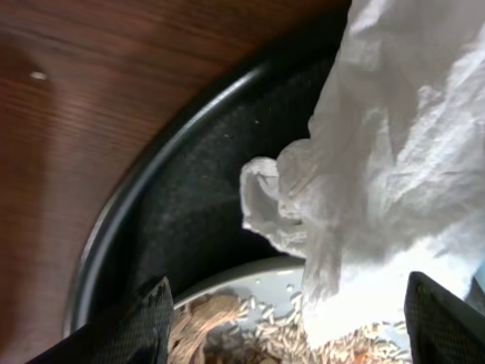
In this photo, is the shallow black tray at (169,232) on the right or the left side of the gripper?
left
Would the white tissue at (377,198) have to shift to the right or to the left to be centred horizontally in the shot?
left
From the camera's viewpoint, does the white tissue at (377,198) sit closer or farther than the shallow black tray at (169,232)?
closer
